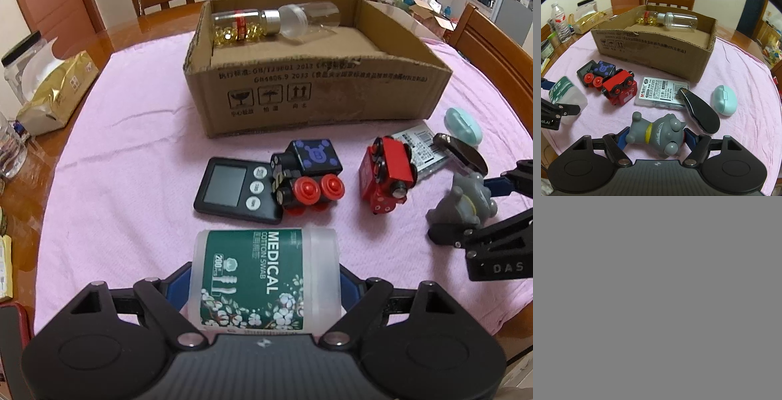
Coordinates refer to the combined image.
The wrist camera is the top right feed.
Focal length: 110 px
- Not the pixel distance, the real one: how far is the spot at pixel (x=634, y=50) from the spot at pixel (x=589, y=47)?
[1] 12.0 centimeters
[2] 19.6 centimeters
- 2
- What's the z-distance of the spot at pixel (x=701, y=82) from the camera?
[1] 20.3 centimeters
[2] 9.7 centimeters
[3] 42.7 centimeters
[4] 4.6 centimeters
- 1
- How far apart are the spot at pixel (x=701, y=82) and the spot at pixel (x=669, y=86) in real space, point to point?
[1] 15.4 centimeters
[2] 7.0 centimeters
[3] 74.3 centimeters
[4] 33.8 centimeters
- 2
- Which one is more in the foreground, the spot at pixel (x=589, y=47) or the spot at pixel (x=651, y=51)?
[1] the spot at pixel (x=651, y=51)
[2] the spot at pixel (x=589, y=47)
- 1
